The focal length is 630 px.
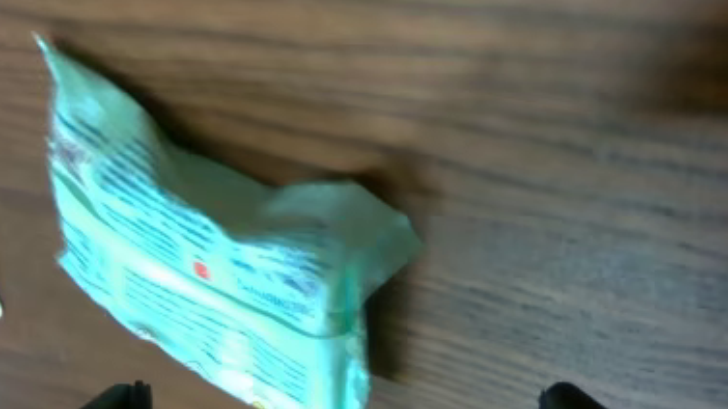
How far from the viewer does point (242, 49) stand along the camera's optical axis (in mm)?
154

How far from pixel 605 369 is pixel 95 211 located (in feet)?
0.442

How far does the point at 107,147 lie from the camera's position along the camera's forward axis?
159mm

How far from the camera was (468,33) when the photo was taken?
5.01 inches

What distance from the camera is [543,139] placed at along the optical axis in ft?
0.429

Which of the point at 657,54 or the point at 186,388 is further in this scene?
the point at 186,388

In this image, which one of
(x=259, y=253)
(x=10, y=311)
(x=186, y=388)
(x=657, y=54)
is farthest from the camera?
(x=10, y=311)

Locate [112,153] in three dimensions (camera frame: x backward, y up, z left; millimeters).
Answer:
(-158, 13, 65)

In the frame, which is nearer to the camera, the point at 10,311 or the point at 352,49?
the point at 352,49

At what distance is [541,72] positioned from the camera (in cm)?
12.4

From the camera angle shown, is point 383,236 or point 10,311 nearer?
point 383,236

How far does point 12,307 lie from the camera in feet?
0.925

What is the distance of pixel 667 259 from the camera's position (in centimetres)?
13.1

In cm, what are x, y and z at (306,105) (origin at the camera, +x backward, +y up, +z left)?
(-15.4, 2.5, 1.4)

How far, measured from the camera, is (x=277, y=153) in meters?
0.165

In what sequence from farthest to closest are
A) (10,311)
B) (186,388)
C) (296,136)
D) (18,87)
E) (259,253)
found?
(10,311)
(186,388)
(18,87)
(296,136)
(259,253)

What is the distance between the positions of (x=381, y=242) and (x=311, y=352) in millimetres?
30

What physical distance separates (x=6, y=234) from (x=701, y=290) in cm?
24.9

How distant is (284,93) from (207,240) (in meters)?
0.041

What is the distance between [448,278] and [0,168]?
178mm

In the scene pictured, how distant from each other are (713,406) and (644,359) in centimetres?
1.7

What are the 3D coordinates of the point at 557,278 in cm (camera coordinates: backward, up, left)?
(-14.5, -1.7, -4.4)

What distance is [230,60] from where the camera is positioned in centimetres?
15.8
